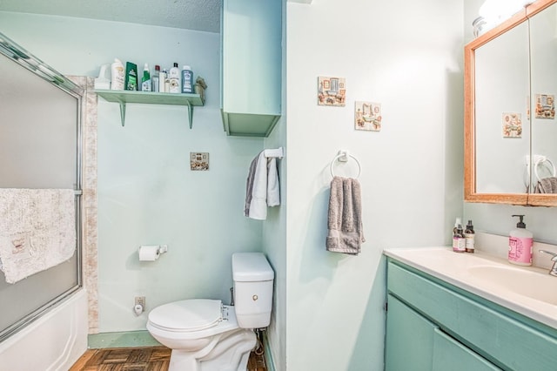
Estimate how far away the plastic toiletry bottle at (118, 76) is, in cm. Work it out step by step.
Edge pixels: (117, 58), (117, 90)
Real size ~ 22.6 cm
Apparent size = 90 - 58 = 32 px
Focal length ~ 270 px
Distance = focal length * real size / apparent size = 270 * 22.6 / 32 = 190.7 cm
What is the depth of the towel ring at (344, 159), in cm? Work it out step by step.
Edge pixels: (329, 167), (361, 167)
Real size ~ 16.1 cm
Apparent size = 361 - 329 = 32 px
Distance = focal length * real size / apparent size = 270 * 16.1 / 32 = 135.8 cm
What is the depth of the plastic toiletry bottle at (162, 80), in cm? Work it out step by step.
Edge pixels: (163, 69), (163, 92)
Real size ~ 17.1 cm
Apparent size = 92 - 69 = 23 px
Distance = focal length * real size / apparent size = 270 * 17.1 / 23 = 200.7 cm
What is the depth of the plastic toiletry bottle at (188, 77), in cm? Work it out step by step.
Edge pixels: (187, 65), (187, 93)
Real size ~ 20.7 cm
Apparent size = 93 - 65 = 28 px
Distance = focal length * real size / apparent size = 270 * 20.7 / 28 = 199.6 cm
